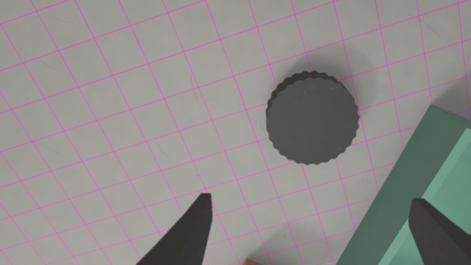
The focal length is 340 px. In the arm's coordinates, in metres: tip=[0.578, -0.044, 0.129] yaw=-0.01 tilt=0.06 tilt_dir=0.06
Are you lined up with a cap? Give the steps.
Cap: pixel (311, 117)
Spot straight below the gripper: (288, 111)
Error right in the picture: about 0.013 m
Error up in the picture: about -0.005 m
Picture right, in the arm's axes = (cos(yaw), sin(yaw)) = (cos(-0.01), sin(-0.01)) = (1.000, -0.010)
Picture up, in the arm's axes = (-sin(yaw), cos(yaw)) = (0.010, 1.000)
Move = error right * picture right + error up * picture up = 0.013 * (1.000, -0.010) + (-0.005) * (0.010, 1.000) = (0.013, -0.005) m
New position = tip + move = (0.578, -0.044) + (0.013, -0.005) = (0.591, -0.049) m
Distance to move = sqrt(0.013^2 + (-0.005)^2) = 0.014 m
Lined up (within 0.02 m)? 0.014 < 0.02, so yes
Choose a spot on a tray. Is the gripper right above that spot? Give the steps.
Tray: pixel (455, 198)
Spot straight below the gripper: (288, 111)
Error right in the picture: about 0.116 m
Error up in the picture: about -0.068 m
Picture right, in the arm's axes = (cos(yaw), sin(yaw)) = (cos(-0.01), sin(-0.01)) = (1.000, -0.010)
Picture up, in the arm's axes = (-sin(yaw), cos(yaw)) = (0.010, 1.000)
Move = error right * picture right + error up * picture up = 0.116 * (1.000, -0.010) + (-0.068) * (0.010, 1.000) = (0.115, -0.069) m
New position = tip + move = (0.578, -0.044) + (0.115, -0.069) = (0.693, -0.113) m
Distance to move = sqrt(0.115^2 + (-0.069)^2) = 0.134 m
Lined up (within 0.02 m)? 0.134 >= 0.02, so no
